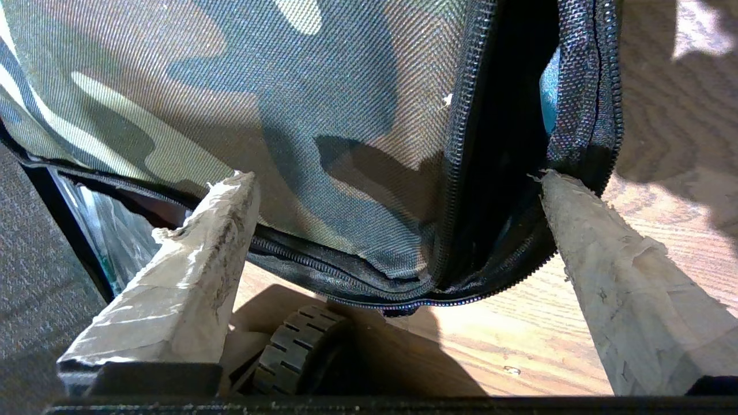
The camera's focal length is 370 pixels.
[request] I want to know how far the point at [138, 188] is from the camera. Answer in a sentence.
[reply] I'd estimate 20.8 centimeters.
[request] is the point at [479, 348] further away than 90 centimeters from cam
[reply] Nope.
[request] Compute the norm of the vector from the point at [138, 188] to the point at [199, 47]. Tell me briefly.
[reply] Estimated: 11.1 centimeters.
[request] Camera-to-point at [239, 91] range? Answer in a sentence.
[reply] It's 14.0 centimeters away.
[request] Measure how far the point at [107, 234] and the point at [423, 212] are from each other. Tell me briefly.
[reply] Somewhere around 63.4 centimeters.
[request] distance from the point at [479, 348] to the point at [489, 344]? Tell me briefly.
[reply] approx 1.4 centimeters
